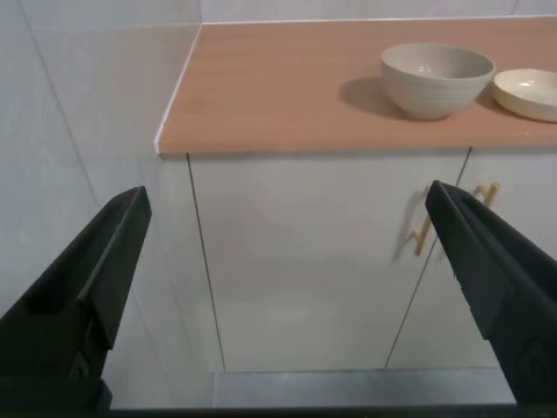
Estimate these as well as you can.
What is the distance between the camera and the deep beige bowl at <435, 79>?
=> 46.1 cm.
Is the point at <168, 203> farther from the camera than the point at <500, 51>, or is it the other way around?
=> The point at <500, 51>.
What's the depth to the point at <113, 84>?
=> 32.3 cm.
what is distance of the point at <22, 251> to the camera
=> 20.1 cm.
From where this photo was taken, how far away is the point at <160, 86>?
=> 47.6 cm.
How far away from the viewer does the point at <386, 131> sit?
=> 49.5 cm.
